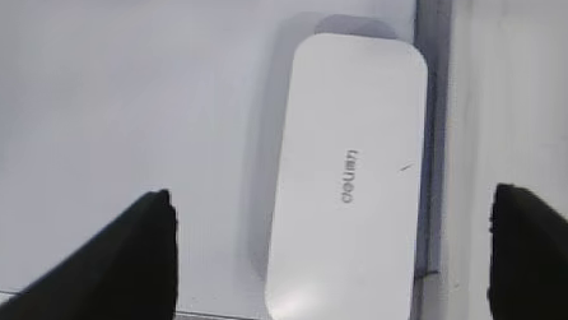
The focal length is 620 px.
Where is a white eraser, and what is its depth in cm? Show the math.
Location: (350, 168)
Edge pixels: (278, 181), (419, 195)
Apparent size = √((419 - 278)² + (195 - 181)²) = 142 px
True size ≈ 6.0 cm
Distance from the camera = focal length · true size / apparent size = 620 · 6.0 / 142 = 26.2 cm
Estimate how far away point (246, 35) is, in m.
0.313
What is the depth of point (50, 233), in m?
0.296
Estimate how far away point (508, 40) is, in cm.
31.7
